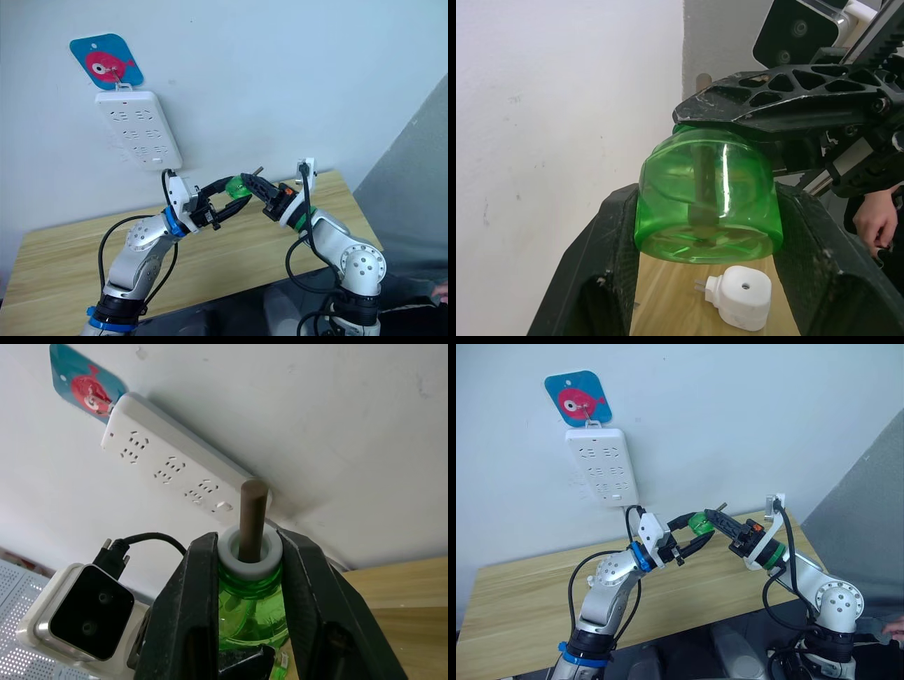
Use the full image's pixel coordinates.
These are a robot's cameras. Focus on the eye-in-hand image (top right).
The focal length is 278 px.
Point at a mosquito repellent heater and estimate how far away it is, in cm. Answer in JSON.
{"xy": [742, 298], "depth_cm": 29.2}
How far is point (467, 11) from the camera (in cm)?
17.3
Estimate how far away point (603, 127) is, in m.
0.329
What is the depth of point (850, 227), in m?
0.778
